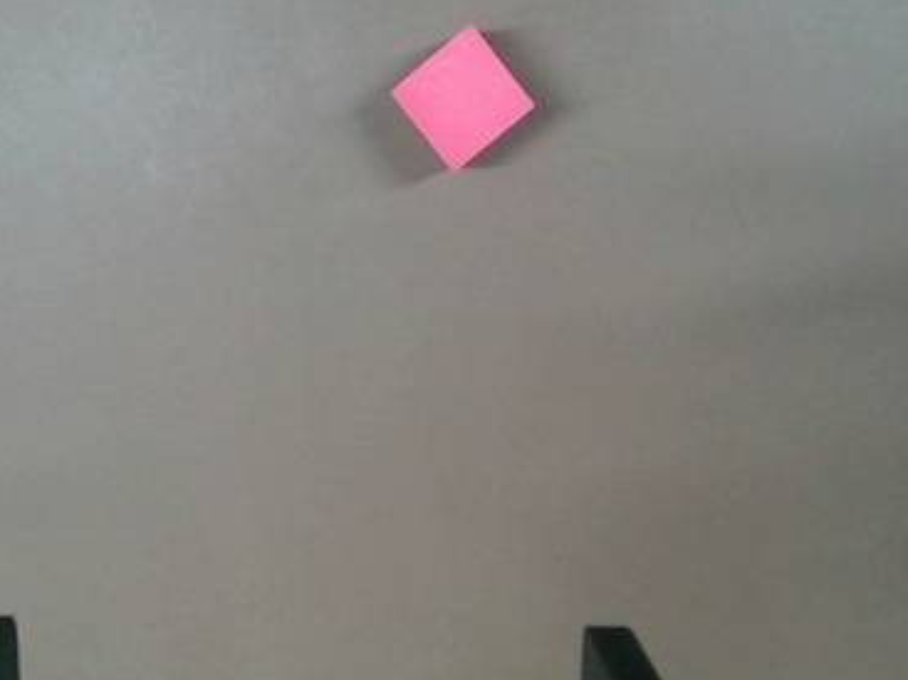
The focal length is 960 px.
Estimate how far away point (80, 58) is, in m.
0.618
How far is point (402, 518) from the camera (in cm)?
66.2
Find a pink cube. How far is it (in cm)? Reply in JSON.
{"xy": [461, 97], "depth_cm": 54.9}
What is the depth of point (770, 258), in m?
0.602
